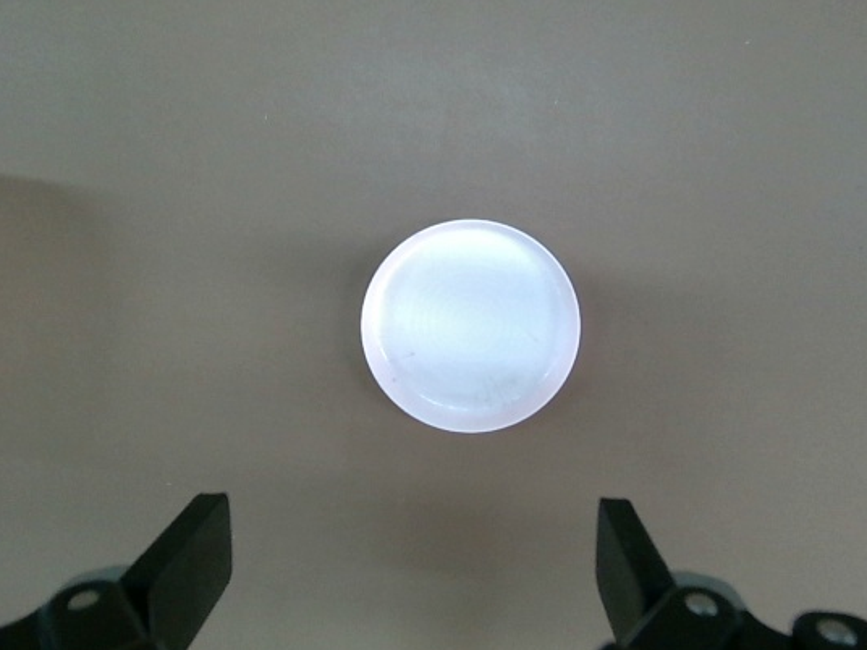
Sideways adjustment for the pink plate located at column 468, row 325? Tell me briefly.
Just about 2.1 centimeters to the right.
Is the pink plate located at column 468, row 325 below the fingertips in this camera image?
No.
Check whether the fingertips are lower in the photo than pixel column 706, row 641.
No.
